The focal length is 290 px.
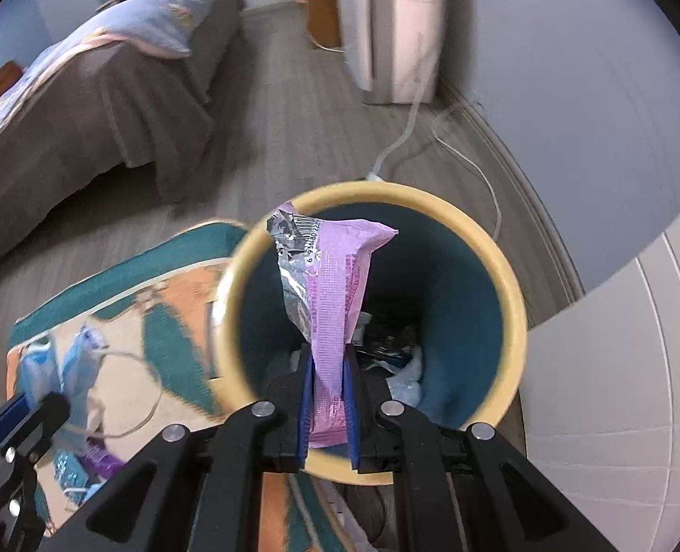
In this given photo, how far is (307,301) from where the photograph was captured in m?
0.112

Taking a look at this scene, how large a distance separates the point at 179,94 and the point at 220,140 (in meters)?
0.231

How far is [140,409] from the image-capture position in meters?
0.213

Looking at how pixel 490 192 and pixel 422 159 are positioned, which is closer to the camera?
pixel 490 192

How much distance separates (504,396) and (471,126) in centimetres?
76.0

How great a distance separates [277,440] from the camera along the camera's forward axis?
2.56 inches

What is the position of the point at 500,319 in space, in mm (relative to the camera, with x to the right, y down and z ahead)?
(141, 37, 222)

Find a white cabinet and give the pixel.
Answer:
(613, 377)

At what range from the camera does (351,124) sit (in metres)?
0.739

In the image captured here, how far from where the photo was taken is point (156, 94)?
1.540 ft

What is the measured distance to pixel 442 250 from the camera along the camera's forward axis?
286 mm

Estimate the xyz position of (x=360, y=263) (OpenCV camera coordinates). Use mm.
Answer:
(8, -5, 118)

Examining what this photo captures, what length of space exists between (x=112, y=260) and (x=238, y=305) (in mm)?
630

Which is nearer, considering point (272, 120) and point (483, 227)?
point (483, 227)

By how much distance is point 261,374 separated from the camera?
0.794 feet

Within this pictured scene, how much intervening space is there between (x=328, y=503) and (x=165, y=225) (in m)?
0.680

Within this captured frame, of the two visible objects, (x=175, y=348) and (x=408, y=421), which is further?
(x=175, y=348)

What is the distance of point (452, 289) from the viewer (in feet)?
1.011

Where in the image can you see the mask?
(73, 358)
